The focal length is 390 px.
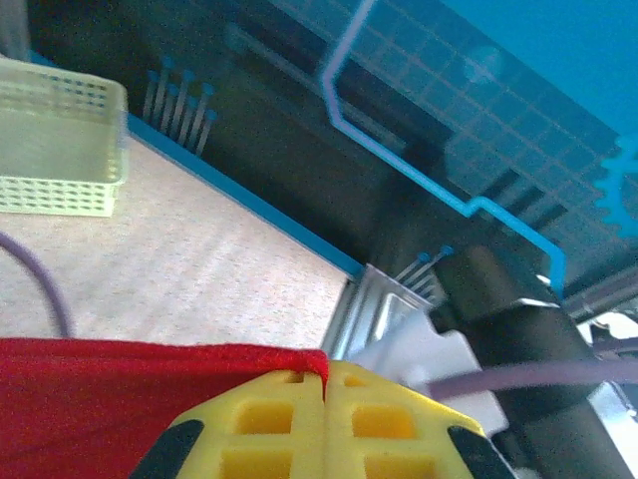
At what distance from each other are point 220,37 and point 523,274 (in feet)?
1.74

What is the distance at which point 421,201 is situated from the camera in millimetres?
604

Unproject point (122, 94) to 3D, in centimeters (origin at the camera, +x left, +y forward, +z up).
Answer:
(29.5, 57.6, 21.6)

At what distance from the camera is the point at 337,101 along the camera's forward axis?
0.54 meters

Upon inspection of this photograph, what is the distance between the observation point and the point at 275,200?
70.4cm

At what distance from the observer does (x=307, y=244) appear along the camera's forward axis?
2.281 ft

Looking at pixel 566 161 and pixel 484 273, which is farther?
pixel 566 161

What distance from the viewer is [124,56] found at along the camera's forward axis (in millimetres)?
614

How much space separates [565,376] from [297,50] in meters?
0.50

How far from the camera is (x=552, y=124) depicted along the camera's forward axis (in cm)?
47.0

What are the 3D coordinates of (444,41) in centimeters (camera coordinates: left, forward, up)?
(-14.7, 45.3, 23.2)

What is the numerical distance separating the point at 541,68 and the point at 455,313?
1.365ft

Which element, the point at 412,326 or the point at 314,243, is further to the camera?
the point at 314,243

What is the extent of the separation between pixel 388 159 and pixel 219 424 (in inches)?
21.52

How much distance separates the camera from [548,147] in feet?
1.60

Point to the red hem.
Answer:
(119, 398)

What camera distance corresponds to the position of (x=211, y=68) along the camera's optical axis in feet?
1.89

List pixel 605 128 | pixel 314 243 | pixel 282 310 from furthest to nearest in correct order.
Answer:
pixel 314 243, pixel 282 310, pixel 605 128
